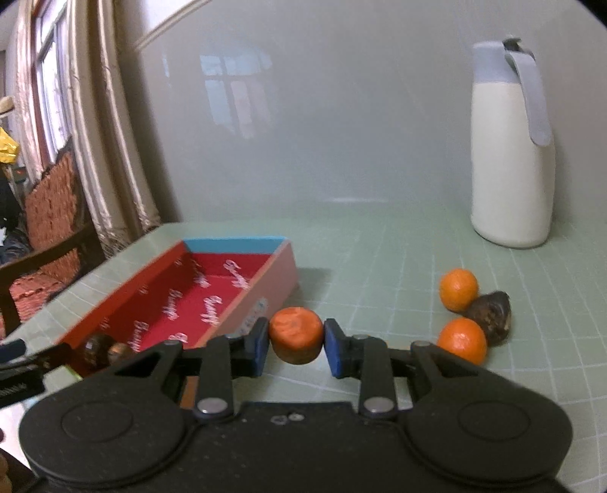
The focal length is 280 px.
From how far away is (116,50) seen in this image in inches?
19.73

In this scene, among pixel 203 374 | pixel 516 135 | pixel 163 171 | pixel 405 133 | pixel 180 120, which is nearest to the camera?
pixel 203 374

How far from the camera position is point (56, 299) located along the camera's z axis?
407 millimetres

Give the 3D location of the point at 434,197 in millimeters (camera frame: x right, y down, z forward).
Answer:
(233, -105, 432)

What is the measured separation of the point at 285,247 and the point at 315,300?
6.5cm

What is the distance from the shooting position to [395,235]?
0.394m

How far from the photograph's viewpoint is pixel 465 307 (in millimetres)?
215

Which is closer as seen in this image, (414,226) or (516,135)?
(516,135)

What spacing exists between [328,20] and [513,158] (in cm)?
37.1

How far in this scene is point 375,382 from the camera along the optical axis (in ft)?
0.219

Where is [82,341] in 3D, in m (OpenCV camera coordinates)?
(-0.225, 0.086, 0.222)

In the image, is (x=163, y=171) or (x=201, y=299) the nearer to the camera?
(x=201, y=299)

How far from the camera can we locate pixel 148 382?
0.199ft

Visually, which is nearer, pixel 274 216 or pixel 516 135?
pixel 516 135

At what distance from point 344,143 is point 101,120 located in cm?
66.5

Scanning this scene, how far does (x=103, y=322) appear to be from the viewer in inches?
9.87

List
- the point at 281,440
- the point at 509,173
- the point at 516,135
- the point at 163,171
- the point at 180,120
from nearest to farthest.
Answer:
the point at 281,440
the point at 516,135
the point at 509,173
the point at 180,120
the point at 163,171

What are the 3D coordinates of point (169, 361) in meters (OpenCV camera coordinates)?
(-0.039, 0.031, 0.075)

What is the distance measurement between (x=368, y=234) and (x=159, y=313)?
0.313 m

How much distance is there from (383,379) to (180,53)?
0.739m

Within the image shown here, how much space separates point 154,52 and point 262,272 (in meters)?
0.705

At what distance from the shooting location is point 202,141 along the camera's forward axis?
591 mm

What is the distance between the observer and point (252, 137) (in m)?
0.533
